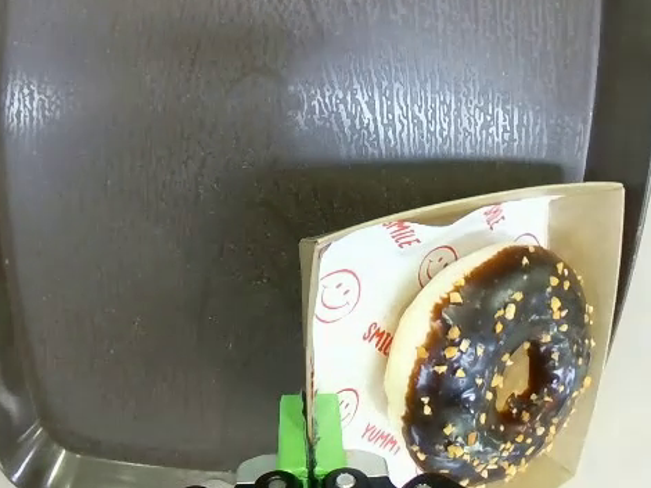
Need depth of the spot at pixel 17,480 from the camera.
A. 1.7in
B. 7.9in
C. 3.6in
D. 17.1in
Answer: B
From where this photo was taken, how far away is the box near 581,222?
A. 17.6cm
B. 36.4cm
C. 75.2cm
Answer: A
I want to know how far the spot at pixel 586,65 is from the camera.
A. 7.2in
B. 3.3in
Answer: A
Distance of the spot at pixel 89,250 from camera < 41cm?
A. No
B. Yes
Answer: B
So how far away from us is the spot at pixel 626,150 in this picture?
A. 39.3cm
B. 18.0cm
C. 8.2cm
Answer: B
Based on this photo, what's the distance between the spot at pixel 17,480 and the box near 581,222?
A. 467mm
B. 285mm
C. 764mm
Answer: B
